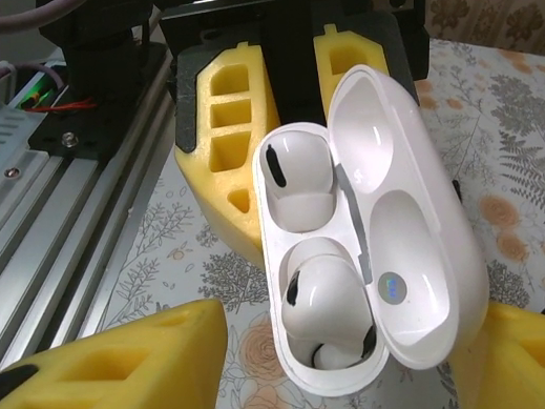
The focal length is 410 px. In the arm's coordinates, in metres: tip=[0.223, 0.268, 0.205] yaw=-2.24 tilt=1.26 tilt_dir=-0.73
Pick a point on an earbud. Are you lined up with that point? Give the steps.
Earbud: pixel (297, 163)
Where the gripper would land if lowered vertically: (336, 317)
Gap right in the image ≈ -0.013 m
Gap up in the image ≈ 0.019 m
Image right, in the arm's axes = (cos(yaw), sin(yaw)) = (cos(-2.24), sin(-2.24)) = (-0.620, -0.784)
Image up, in the arm's axes = (-sin(yaw), cos(yaw)) = (0.784, -0.620)
Move = gap right × image right + gap up × image up = -0.013 × (-0.620, -0.784) + 0.019 × (0.784, -0.620) = (0.023, -0.002) m
Goal = tip + move = (0.223, 0.268) + (0.023, -0.002) = (0.246, 0.266) m
Length of the move = √(0.023² + (-0.002)²) = 0.023 m
Lined up (within 0.02 m)? 0.023 ≥ 0.02, so no
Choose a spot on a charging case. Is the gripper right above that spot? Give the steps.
Charging case: pixel (399, 223)
Where the gripper would land if lowered vertically: (336, 317)
Gap right in the image ≈ 0.005 m
Gap up in the image ≈ 0.003 m
Image right, in the arm's axes = (cos(yaw), sin(yaw)) = (cos(-2.24), sin(-2.24)) = (-0.620, -0.784)
Image up, in the arm's axes = (-sin(yaw), cos(yaw)) = (0.784, -0.620)
Move = gap right × image right + gap up × image up = 0.005 × (-0.620, -0.784) + 0.003 × (0.784, -0.620) = (-0.001, -0.006) m
Goal = tip + move = (0.223, 0.268) + (-0.001, -0.006) = (0.222, 0.262) m
Length of the move = √((-0.001)² + (-0.006)²) = 0.006 m
Lined up (within 0.02 m)? 0.006 < 0.02, so yes
